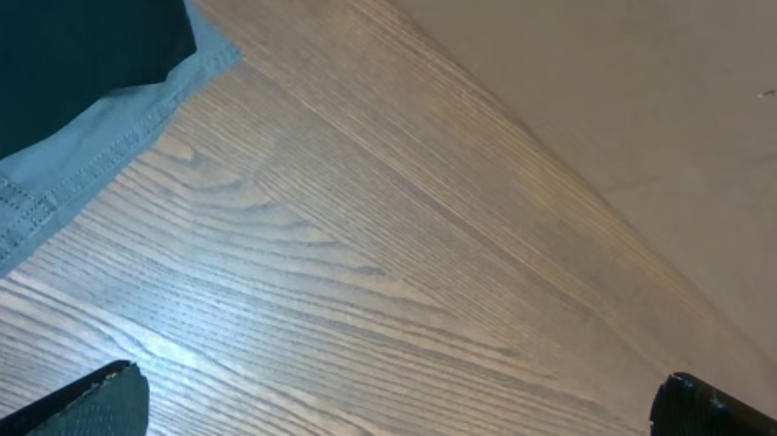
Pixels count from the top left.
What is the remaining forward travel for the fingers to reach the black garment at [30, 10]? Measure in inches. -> 6in
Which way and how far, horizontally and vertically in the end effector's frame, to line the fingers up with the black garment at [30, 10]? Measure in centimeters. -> 15cm left, 5cm up
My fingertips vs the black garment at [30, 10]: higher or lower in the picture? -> lower
